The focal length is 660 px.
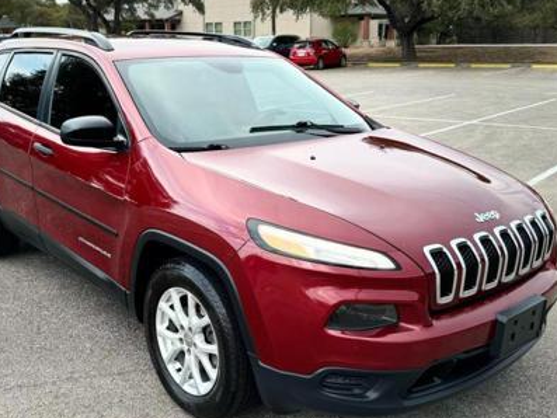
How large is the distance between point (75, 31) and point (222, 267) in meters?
2.26

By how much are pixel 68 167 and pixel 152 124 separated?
697 millimetres

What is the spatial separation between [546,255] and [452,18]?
112 ft

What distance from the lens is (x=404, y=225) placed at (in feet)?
8.43

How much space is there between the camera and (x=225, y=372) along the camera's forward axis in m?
2.74

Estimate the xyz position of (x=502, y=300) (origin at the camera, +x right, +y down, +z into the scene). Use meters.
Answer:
(0.90, 0.37, 2.73)

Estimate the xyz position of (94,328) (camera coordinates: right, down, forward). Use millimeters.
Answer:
(-1092, 712, 3862)

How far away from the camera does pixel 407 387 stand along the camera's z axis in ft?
8.11

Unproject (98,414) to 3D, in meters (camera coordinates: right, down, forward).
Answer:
(-0.83, 0.95, 3.02)

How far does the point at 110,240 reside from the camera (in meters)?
3.34

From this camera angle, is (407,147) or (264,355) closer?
(264,355)

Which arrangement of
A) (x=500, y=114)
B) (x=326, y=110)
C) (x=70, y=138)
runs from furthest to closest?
(x=500, y=114), (x=326, y=110), (x=70, y=138)

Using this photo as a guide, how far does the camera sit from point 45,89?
13.2 ft

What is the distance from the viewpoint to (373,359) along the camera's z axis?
94.6 inches

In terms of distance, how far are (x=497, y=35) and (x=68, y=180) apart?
5102cm

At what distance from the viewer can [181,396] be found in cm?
301

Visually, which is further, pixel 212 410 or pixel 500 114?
pixel 500 114

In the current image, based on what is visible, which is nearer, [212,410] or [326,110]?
[212,410]

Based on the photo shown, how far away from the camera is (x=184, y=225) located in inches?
109

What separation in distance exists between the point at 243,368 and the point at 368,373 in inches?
21.9

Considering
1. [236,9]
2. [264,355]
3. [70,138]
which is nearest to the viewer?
[264,355]

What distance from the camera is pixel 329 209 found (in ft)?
8.50

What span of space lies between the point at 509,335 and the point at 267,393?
99cm
